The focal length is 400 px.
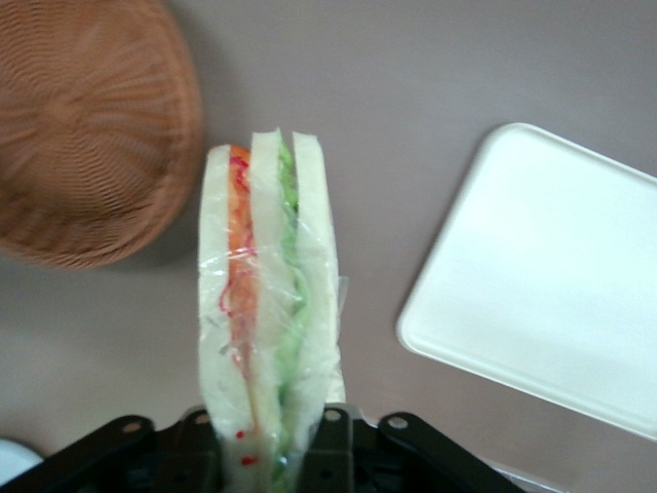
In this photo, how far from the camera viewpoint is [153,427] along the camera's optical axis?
0.362ft

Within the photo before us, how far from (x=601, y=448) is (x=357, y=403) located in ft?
1.002

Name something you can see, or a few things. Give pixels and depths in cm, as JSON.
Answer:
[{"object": "tray", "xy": [543, 277], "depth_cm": 42.6}, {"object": "basket", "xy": [88, 123], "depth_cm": 38.8}]

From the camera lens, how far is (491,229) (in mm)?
413

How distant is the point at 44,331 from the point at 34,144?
0.721 feet

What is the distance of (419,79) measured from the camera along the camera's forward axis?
37.8 centimetres

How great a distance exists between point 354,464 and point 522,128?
379 millimetres

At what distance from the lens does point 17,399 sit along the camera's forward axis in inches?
19.63

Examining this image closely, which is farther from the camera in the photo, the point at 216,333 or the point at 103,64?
the point at 103,64

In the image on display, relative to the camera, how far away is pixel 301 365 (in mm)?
110

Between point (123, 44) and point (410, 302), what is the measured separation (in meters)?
0.380

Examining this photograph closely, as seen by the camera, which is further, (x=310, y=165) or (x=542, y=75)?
(x=542, y=75)

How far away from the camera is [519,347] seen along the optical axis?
1.476 ft

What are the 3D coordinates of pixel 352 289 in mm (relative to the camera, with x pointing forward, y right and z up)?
(442, 24, -41)

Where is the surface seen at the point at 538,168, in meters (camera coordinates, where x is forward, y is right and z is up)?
(0.394, 0.206, 0.082)

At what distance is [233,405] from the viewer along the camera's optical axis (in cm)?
10.4

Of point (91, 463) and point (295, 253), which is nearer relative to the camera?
point (91, 463)

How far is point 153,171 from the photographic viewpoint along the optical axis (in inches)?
15.40
